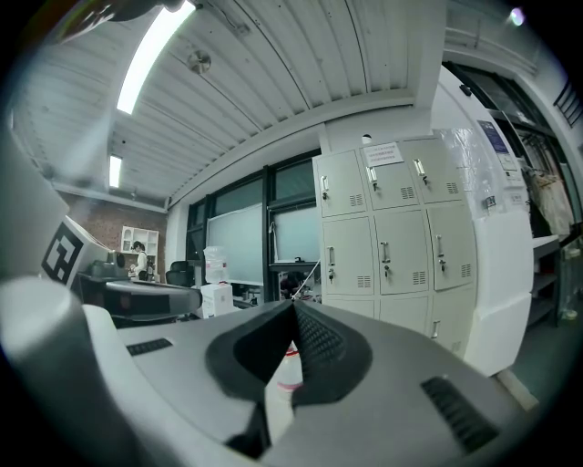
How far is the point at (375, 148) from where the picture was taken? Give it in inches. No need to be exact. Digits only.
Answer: 28
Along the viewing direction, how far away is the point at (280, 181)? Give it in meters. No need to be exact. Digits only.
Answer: 2.09
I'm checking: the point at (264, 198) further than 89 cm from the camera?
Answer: Yes
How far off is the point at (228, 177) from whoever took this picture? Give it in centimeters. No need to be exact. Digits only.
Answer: 228
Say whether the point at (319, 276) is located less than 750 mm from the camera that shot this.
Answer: No
